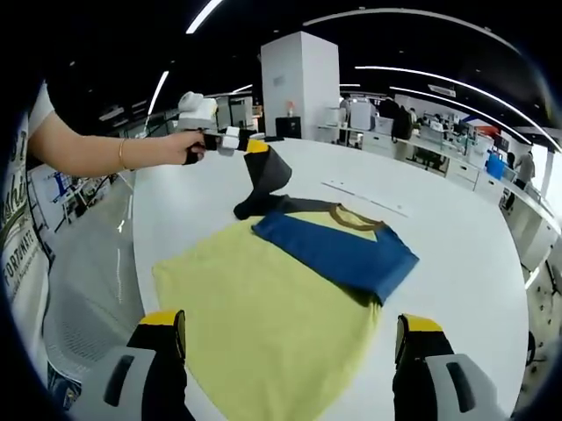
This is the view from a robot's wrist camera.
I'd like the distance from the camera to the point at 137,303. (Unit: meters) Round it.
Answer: The camera is 0.23 m from the point at 137,303.
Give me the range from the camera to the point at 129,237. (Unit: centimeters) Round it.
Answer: Roughly 41 cm from the viewpoint.
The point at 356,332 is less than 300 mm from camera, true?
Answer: yes
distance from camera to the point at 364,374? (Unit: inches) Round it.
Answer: Around 6 in.
